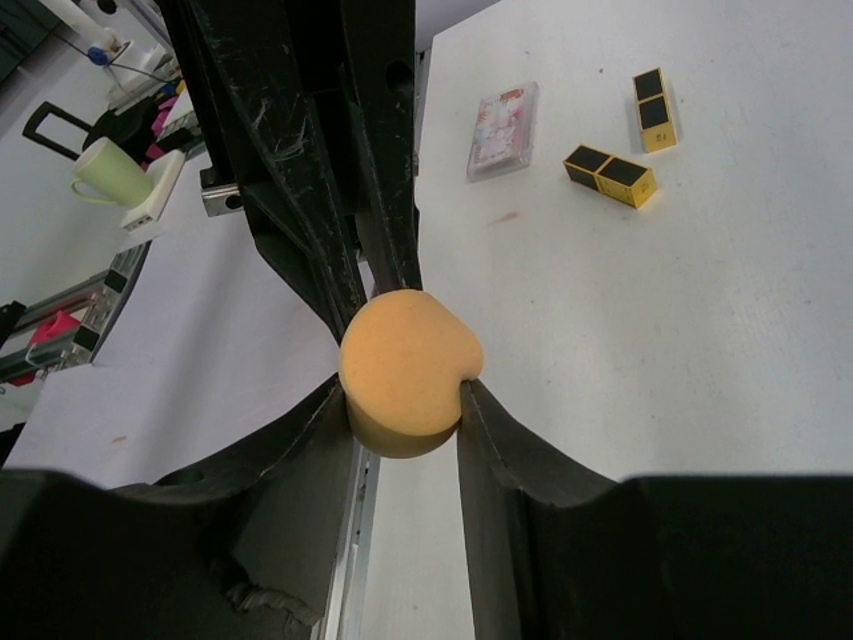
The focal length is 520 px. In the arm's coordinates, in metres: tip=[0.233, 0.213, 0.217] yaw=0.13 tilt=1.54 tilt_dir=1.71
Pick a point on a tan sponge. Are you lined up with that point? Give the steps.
Tan sponge: at (407, 367)
Spot straight below the gripper: (584, 552)
Offset right in the picture ≈ 0.014 m (measured in the arm's xy plane; from this camera angle, the point appears left of the landing spot)
Offset up in the picture ≈ -0.010 m (measured in the arm's xy plane; from this camera angle, the point appears above the landing spot)
Picture right, in the arm's axes = (cos(yaw), sin(yaw)) = (cos(0.13), sin(0.13)) = (0.992, 0.130)
Picture up, in the arm's axes = (-sin(yaw), cos(yaw)) = (-0.130, 0.992)
Move = offset right · picture right + offset up · picture up = 0.014 · (0.992, 0.130) + (-0.010) · (-0.130, 0.992) = (0.015, -0.008) m
Target = tip + move = (0.233, 0.213) + (0.015, -0.008) = (0.248, 0.205) m
Length of the move = √(0.015² + (-0.008)²) = 0.017 m
Lined up (within 0.02 m)? 0.017 < 0.02, so yes
